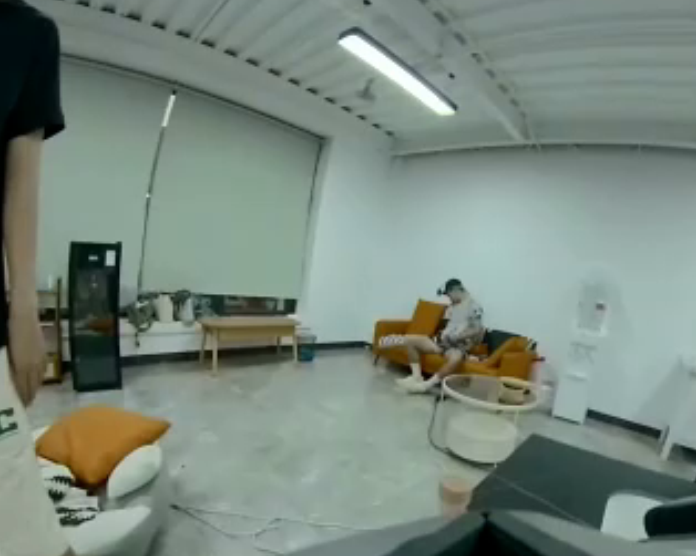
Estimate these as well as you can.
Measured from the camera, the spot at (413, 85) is 7.6 feet away.
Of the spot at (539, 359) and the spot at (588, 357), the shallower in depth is the spot at (588, 357).
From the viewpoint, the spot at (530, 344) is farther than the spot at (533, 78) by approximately 1.4 feet.
